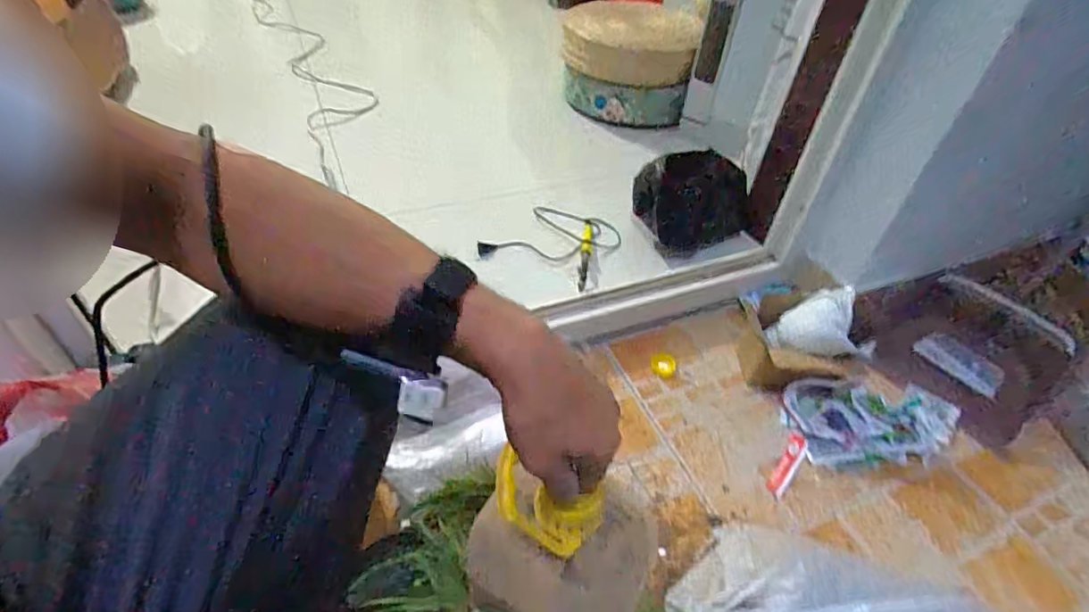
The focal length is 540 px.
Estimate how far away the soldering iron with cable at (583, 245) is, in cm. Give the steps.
Edges: (477, 242), (590, 280)
Real size ≈ 24.7 cm
Apparent size = √((590 − 477)² + (280 − 242)²) = 119 px
Depth = focal length × real size / apparent size = 540 × 24.7 / 119 = 112.1 cm
